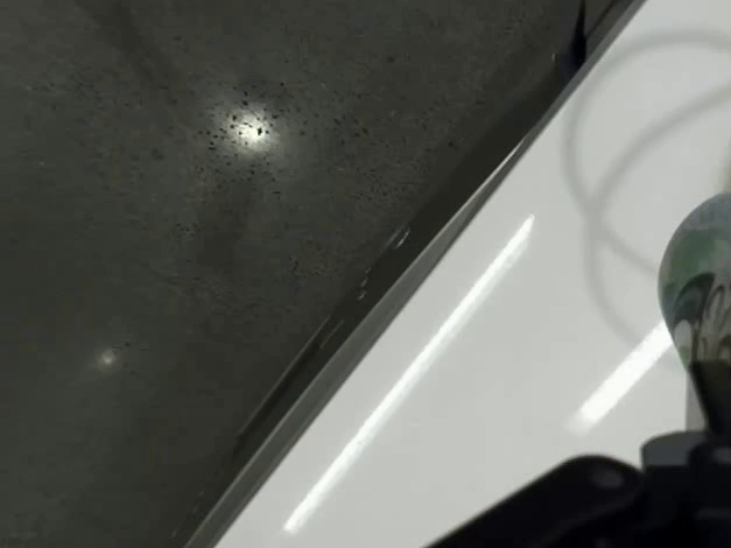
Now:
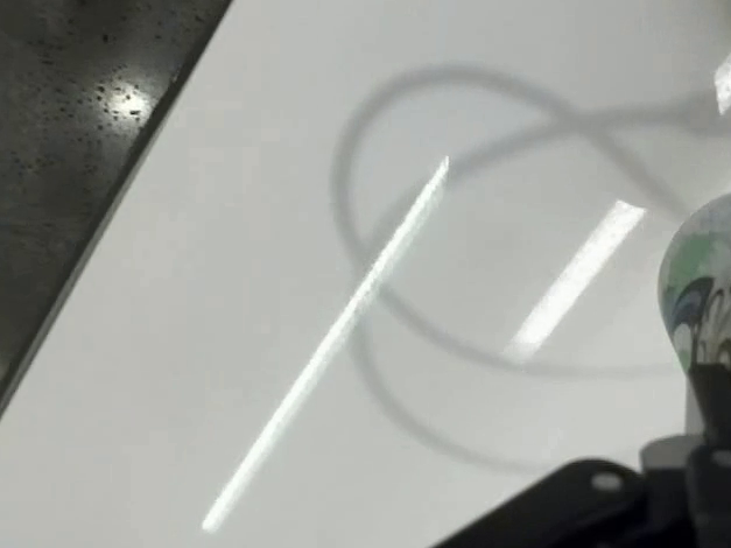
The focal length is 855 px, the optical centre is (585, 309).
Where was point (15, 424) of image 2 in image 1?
[242, 519]
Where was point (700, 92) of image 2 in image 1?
hidden
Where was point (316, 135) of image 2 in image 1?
[456, 362]
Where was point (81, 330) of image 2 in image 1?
[293, 466]
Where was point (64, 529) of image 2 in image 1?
out of view
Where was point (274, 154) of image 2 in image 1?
[429, 371]
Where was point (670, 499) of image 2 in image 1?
on the gripper
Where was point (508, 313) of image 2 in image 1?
hidden
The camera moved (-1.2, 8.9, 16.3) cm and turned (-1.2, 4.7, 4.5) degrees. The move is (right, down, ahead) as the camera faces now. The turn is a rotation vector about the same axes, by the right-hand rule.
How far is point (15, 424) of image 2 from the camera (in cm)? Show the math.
Same point in image 1: (242, 519)
Lens distortion: small
Without the rotation = (242, 519) rotated by (1.2, -4.7, -4.5) degrees = (178, 537)
Disparity in x = 178 - 15 = 163 px
Pixels from centre = 178 - 585 = -407 px
Depth = (focal length * move right - pixels from centre * move ahead) / disparity = (855 * (-1.2) - (-407) * 16.3) / 163 = (-1026 - (-6634.1)) / 163 = 5608.1 / 163 = 34.4 cm
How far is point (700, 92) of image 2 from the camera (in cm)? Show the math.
Same point in image 1: hidden, so can't triangulate
Depth by eye: about 31.5 cm
